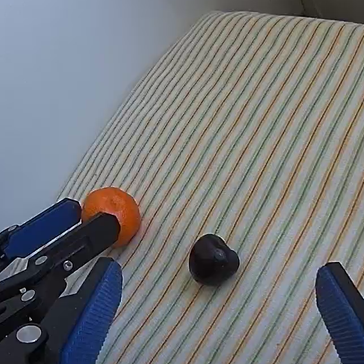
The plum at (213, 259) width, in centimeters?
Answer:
2.3
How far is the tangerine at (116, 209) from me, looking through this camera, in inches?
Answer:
7.6
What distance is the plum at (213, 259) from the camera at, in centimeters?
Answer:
15.6
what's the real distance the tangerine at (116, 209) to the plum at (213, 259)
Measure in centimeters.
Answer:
6.9
